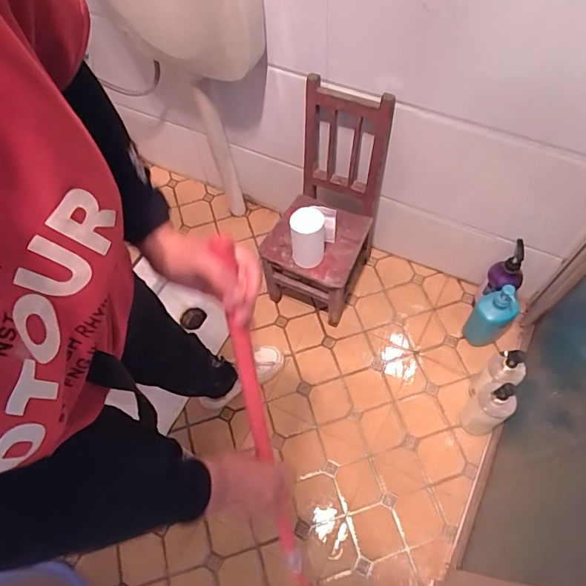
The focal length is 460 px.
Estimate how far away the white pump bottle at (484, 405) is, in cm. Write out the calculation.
Opposite edges: (463, 429), (515, 386)
Actual size ≈ 15.3 cm
Size in pixels = √((515 − 463)² + (429 − 386)²) = 67 px
Distance from the camera = focal length × actual size ÷ size in pixels = 460 × 15.3 ÷ 67 = 105.0 cm
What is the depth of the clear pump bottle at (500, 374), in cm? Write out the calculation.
Opposite edges: (471, 381), (526, 370)
Actual size ≈ 13.2 cm
Size in pixels = √((526 − 471)² + (381 − 370)²) = 56 px
Distance from the camera = focal length × actual size ÷ size in pixels = 460 × 13.2 ÷ 56 = 108.4 cm
